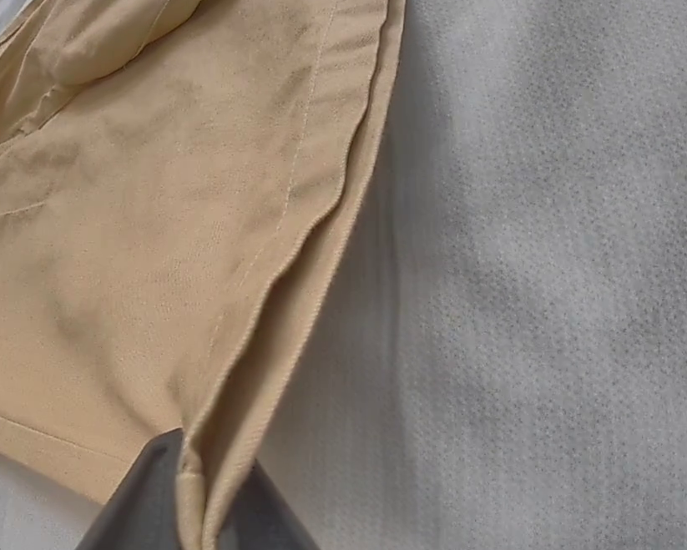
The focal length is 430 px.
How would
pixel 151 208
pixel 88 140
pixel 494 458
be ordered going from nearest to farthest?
pixel 494 458
pixel 151 208
pixel 88 140

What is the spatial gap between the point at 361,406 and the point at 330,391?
11 mm

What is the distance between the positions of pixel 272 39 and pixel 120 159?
0.306ft

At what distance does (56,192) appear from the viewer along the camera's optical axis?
20.2 cm

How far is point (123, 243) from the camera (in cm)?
16.6

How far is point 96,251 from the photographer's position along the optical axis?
0.172 m

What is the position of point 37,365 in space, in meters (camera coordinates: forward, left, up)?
(0.165, 0.136, -0.047)

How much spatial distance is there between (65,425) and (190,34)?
19.4 cm

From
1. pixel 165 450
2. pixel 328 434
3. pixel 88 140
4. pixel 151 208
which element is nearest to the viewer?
pixel 165 450

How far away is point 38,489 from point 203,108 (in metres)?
0.220

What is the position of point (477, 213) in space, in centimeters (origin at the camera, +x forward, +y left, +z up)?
(13.0, -4.0, 1.7)

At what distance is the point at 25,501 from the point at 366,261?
229 millimetres

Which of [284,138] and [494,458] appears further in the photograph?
[284,138]

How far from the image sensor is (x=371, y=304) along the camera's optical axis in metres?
0.139

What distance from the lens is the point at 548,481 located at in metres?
0.108

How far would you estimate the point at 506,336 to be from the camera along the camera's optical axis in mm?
120

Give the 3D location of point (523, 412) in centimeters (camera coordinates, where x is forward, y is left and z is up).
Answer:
(11.4, -4.8, -3.5)

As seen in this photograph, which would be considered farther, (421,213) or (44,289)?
(44,289)

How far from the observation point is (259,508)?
0.074 metres

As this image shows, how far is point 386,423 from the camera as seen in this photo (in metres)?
0.129

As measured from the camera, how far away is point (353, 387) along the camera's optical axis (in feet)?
0.444

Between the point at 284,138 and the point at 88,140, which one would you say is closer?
the point at 284,138

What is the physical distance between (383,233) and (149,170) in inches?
4.18
